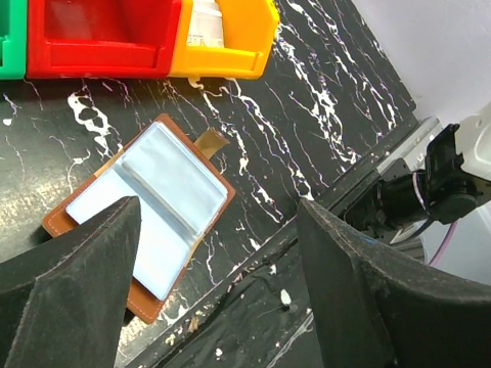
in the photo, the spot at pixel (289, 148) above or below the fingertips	Above.
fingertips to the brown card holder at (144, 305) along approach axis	19 mm.
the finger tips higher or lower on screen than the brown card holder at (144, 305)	Higher.
